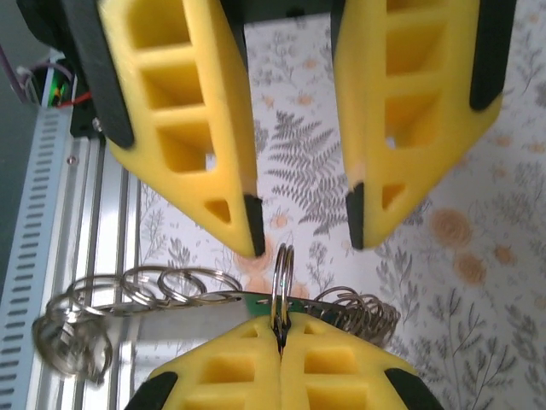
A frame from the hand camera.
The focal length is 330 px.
<question>Let me know the depth of the tabletop at 478,282. [millimeters]</question>
<answer>Roughly 305 mm.</answer>
<question>For this image, is the spot at pixel 474,293 less than 400 mm away from the camera? Return a boolean.</question>
<answer>True</answer>
<question>I need the depth offset of the spot at pixel 46,146 relative to the spot at pixel 209,292, please. [millimeters]</question>
<answer>Roughly 79 mm.</answer>
<question>From where this photo was taken, how far away is the spot at pixel 380,185 (millimeters)?</question>
<answer>Roughly 68 mm.</answer>
